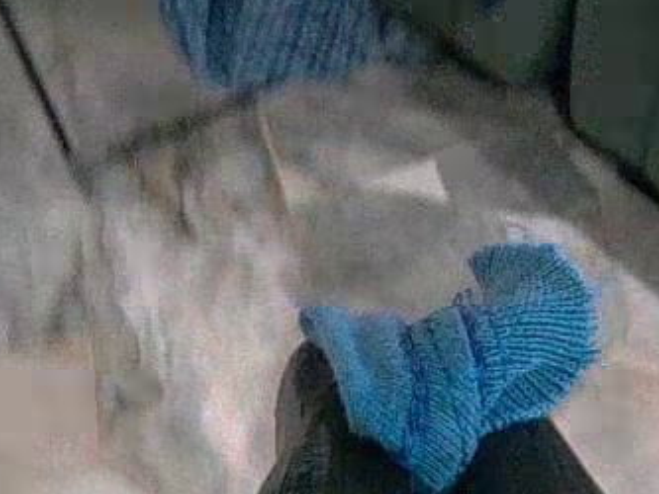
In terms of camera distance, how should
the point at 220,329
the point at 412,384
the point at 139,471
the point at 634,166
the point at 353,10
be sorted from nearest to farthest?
the point at 412,384
the point at 353,10
the point at 139,471
the point at 220,329
the point at 634,166

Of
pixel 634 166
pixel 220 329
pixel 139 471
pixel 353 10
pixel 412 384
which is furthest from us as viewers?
pixel 634 166

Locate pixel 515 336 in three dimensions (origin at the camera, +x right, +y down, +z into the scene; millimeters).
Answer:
(17, 8, 74)

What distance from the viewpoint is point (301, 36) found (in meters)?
0.727

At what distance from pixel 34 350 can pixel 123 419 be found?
0.463 feet

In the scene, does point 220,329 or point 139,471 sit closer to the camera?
point 139,471

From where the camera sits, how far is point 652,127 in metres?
1.038

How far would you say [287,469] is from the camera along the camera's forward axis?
6.8cm

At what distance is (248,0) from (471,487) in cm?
67.7

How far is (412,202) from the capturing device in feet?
3.691

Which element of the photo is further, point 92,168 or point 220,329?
point 92,168

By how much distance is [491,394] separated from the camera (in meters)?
0.071

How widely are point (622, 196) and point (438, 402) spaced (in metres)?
1.153

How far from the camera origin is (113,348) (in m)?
0.935

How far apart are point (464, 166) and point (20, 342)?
64.6 cm

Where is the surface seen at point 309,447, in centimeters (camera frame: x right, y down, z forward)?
(-0.2, 1.7, 6.8)

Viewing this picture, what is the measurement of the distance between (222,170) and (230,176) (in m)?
0.017

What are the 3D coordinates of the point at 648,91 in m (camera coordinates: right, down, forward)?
(0.402, -0.194, 1.021)

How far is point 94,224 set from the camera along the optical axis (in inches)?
41.82

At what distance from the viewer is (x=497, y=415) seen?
70mm

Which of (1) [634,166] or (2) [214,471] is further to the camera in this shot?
(1) [634,166]

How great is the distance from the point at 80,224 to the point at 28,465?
0.342 m

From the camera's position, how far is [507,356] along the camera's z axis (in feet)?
0.238
